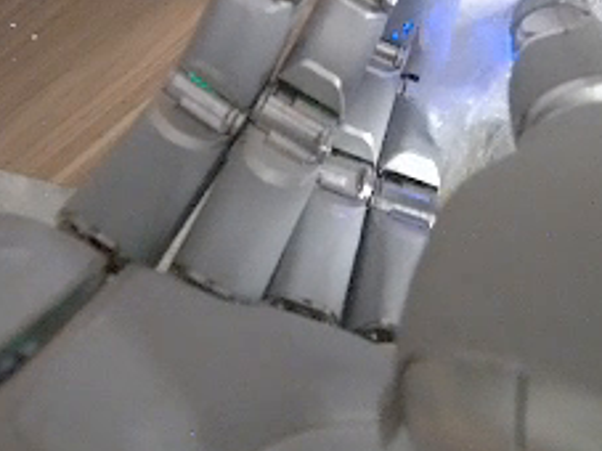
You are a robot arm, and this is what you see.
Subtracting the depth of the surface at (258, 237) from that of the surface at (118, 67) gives 14.6 in.
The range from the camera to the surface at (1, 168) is 20.1 in.
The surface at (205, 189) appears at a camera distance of 3.8 in.
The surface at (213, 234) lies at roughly 3.8 in from the camera.
